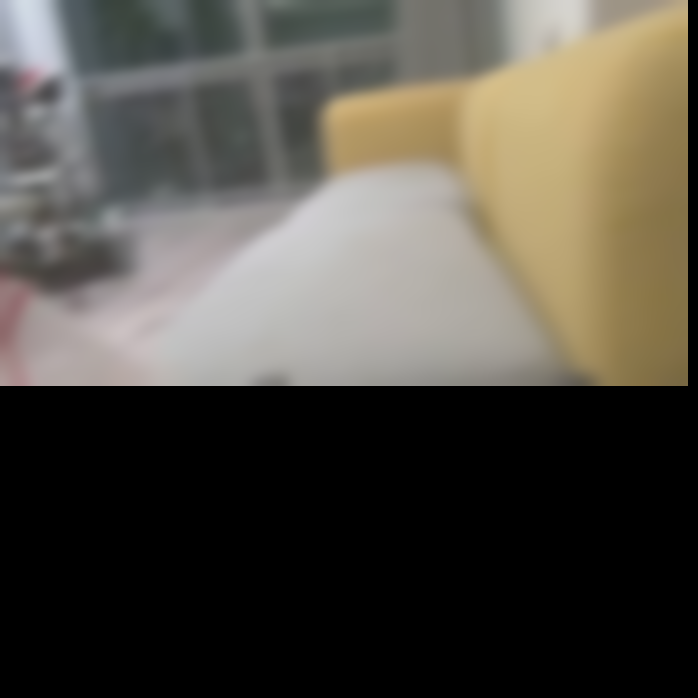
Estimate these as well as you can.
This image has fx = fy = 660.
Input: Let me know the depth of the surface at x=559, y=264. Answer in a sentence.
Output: The picture puts the surface at x=559, y=264 at a depth of 0.76 m.
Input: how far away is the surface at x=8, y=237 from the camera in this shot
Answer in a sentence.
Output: In this image, the depth of the surface at x=8, y=237 is roughly 3.10 m.
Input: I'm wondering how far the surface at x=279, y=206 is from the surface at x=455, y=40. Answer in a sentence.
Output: Measured in 3D, the distance from the surface at x=455, y=40 to the surface at x=279, y=206 is 1.39 m.
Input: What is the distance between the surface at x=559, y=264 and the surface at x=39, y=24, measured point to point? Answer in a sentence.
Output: The straight-line distance between the surface at x=559, y=264 and the surface at x=39, y=24 is 4.02 m.
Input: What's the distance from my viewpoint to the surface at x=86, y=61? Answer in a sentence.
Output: As far as I can tell, the surface at x=86, y=61 is 4.37 m from the camera.
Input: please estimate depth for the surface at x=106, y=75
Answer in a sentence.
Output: Looking through the camera, the surface at x=106, y=75 is about 4.33 m away.
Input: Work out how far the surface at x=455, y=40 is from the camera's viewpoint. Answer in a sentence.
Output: As far as I can tell, the surface at x=455, y=40 is 3.82 m from the camera.
